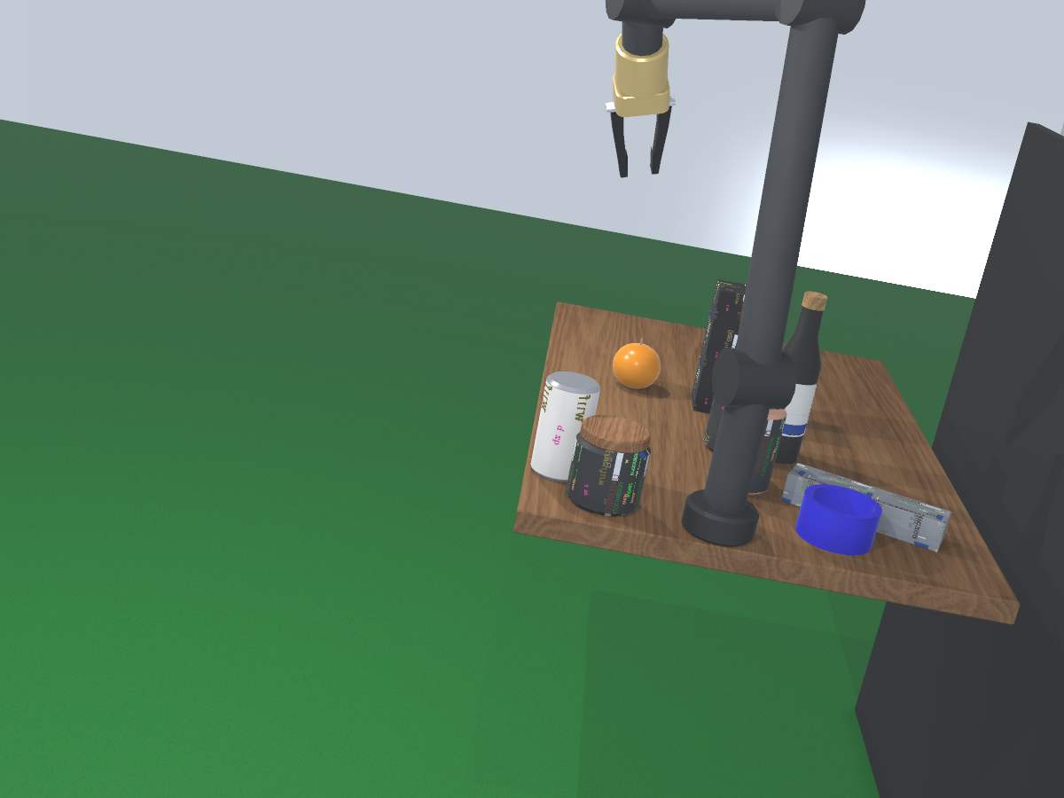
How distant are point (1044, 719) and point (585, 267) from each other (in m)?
3.944

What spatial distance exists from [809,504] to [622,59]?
1.938 feet

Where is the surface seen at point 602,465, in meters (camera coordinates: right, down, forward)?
(0.081, 0.077, 1.549)

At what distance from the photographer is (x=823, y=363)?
7.578ft

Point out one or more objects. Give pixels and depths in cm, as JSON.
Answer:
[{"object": "jar", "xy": [608, 465], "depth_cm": 154.7}, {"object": "box", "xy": [895, 508], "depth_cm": 164.8}]

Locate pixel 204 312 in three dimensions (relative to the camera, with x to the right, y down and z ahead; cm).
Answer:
(-101.5, -26.8, 419.3)

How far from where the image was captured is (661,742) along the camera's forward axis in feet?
7.928

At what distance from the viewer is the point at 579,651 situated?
266.5cm

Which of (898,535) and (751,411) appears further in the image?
(898,535)

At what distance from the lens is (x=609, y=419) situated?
1.600 m

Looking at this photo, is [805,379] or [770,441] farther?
[805,379]

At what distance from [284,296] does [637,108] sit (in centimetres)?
291.3

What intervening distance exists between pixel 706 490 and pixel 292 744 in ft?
3.297

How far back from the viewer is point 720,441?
153.9cm

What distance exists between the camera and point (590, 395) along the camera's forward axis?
1609mm

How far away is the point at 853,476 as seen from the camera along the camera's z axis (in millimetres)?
1832

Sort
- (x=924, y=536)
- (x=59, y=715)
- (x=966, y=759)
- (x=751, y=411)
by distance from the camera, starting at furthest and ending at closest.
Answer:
1. (x=59, y=715)
2. (x=966, y=759)
3. (x=924, y=536)
4. (x=751, y=411)

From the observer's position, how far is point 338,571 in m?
2.801
